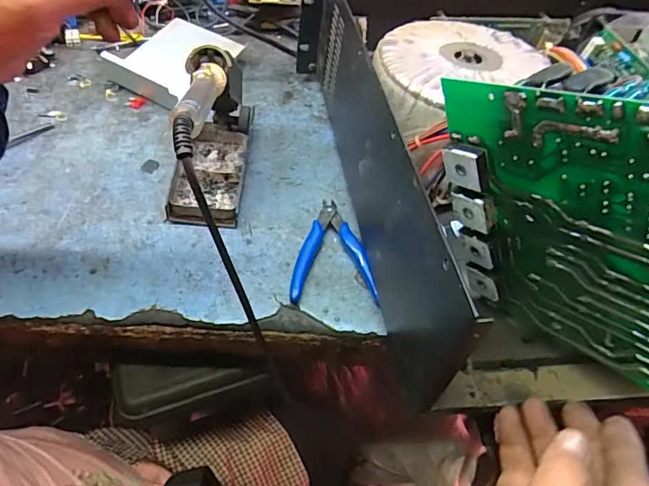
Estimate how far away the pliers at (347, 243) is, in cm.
45.4
